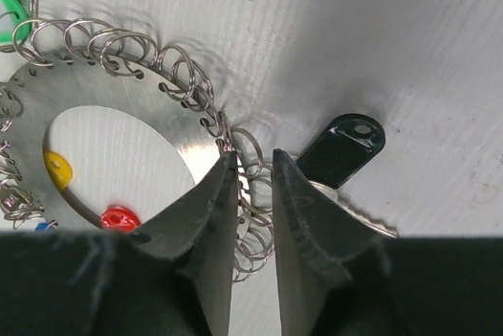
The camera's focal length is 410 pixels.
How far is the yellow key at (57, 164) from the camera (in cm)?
23.1
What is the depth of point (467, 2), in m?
0.129
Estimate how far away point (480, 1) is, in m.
0.128
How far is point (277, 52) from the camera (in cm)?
15.5
